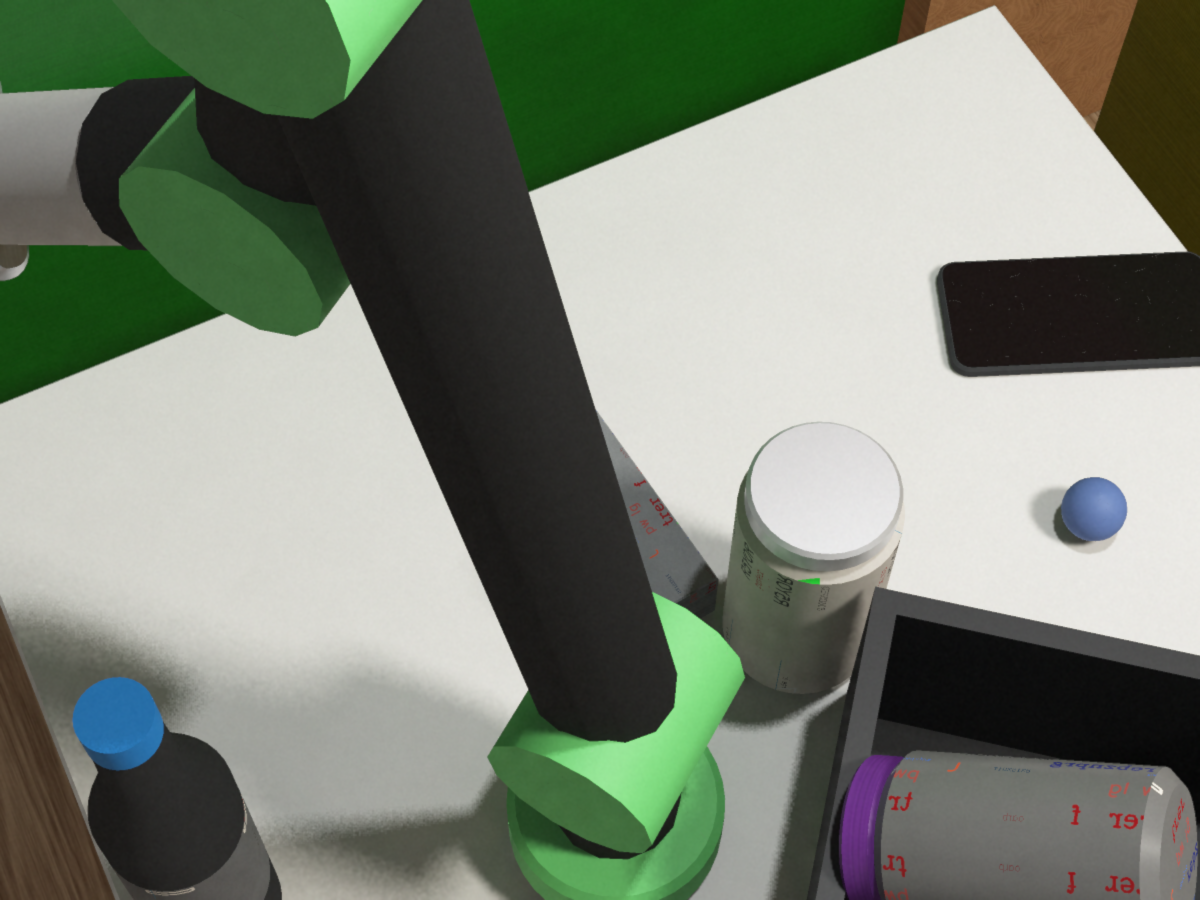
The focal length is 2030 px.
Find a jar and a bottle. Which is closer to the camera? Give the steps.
Jar: pixel (810, 554), depth ≈ 86.8 cm
Bottle: pixel (166, 804), depth ≈ 78.6 cm
Compare the depths: 78.6 < 86.8
Answer: bottle
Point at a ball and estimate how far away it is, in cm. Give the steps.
Pixel: (1094, 509)
Edge pixels: (1061, 509), (1126, 509)
Span in the image = 1126 - 1061 = 65 px
Actual span ≈ 3.2 cm
Depth = focal length * actual span / span in the image = 2030 * 3.2 / 65 = 99.9 cm
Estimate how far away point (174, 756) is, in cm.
77.6
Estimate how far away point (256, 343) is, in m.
1.096
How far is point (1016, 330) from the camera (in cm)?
109.0
